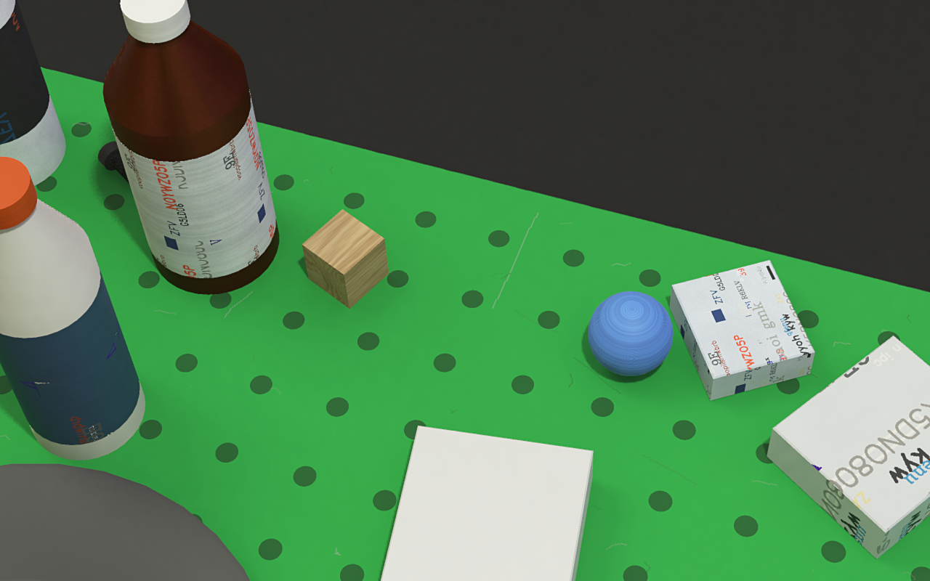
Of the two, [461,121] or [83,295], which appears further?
[461,121]

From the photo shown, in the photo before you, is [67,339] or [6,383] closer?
[67,339]

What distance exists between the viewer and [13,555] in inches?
32.41

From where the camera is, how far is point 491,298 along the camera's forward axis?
2.984 ft

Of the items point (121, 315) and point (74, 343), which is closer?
point (74, 343)

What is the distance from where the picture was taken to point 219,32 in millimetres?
1912

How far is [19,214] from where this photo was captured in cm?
73.0

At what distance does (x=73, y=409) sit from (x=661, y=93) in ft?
3.66

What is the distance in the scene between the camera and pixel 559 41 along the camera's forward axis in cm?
188.4

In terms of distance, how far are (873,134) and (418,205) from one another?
959 mm

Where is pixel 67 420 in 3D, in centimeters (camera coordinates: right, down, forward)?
(-19.2, 6.3, 83.1)

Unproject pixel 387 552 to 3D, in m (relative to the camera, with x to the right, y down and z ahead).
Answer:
(-0.036, 0.121, 0.793)

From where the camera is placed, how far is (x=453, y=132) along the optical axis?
1812mm

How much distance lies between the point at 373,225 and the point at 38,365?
221 millimetres

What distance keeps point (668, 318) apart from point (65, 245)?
297mm

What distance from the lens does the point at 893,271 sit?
1684 mm

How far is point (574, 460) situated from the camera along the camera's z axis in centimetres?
81.7
